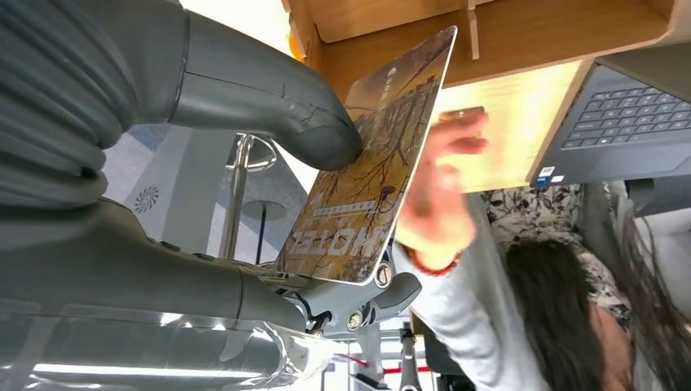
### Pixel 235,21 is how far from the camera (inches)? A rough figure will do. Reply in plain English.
13 in from the camera.

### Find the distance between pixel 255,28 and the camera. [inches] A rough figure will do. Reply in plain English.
It's about 14 in away.

